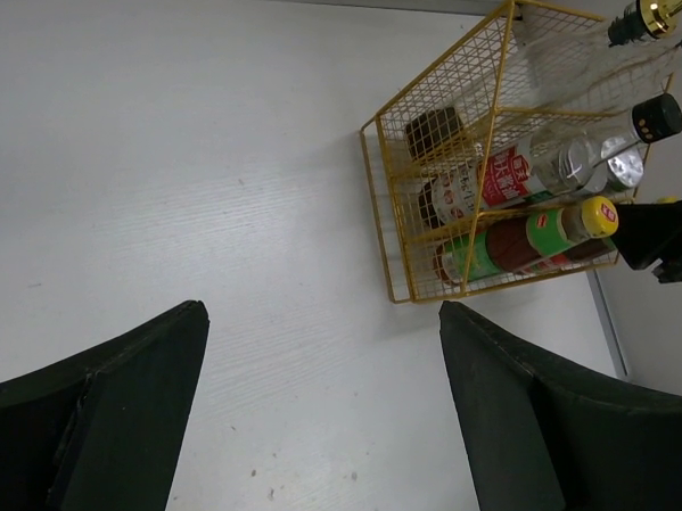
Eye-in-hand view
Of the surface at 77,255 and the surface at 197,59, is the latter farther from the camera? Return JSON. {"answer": true}
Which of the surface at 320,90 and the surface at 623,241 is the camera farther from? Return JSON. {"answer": "surface at 320,90"}
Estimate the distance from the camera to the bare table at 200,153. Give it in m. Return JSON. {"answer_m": 0.447}
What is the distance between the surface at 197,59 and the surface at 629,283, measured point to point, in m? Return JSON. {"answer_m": 0.711}
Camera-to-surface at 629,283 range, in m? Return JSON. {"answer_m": 0.714}
